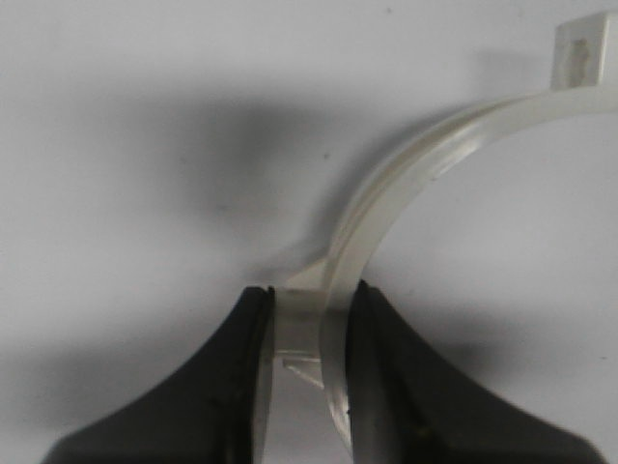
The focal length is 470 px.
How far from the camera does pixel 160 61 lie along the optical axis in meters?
0.133

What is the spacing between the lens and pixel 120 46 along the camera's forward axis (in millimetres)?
131

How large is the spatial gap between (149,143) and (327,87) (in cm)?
5.5

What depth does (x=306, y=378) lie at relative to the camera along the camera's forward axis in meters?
0.142

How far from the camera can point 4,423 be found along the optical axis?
132mm

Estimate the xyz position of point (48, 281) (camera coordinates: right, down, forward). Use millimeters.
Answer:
(-72, 20, 132)

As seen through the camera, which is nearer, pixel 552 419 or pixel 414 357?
pixel 414 357

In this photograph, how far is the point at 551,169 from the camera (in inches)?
6.37

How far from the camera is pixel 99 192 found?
5.22 inches

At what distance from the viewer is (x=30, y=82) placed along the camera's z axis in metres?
0.127

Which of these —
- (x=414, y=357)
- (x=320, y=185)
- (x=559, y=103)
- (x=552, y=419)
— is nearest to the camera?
(x=414, y=357)

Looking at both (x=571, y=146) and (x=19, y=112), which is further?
(x=571, y=146)

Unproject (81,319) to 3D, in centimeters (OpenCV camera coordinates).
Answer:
(-6.4, 3.1, 13.4)

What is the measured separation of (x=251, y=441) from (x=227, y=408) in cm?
2.0

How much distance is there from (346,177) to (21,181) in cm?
9.1

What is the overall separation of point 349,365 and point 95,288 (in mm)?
74

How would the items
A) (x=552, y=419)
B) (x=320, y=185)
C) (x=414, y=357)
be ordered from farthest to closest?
1. (x=552, y=419)
2. (x=320, y=185)
3. (x=414, y=357)

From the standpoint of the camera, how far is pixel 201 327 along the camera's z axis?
0.463 ft

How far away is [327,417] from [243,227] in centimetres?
6.7

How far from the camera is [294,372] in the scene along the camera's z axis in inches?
5.81

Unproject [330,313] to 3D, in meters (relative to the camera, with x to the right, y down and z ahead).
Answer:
(0.005, 0.026, 0.121)

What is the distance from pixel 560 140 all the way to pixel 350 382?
0.109 metres
